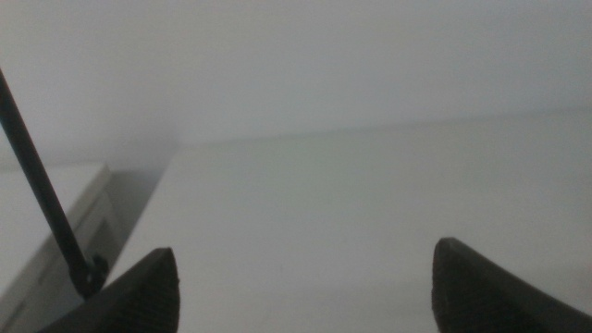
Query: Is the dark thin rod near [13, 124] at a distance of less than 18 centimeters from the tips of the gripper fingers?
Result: No
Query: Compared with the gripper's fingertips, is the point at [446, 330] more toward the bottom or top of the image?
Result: Bottom
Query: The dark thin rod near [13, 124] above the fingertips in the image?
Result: Yes
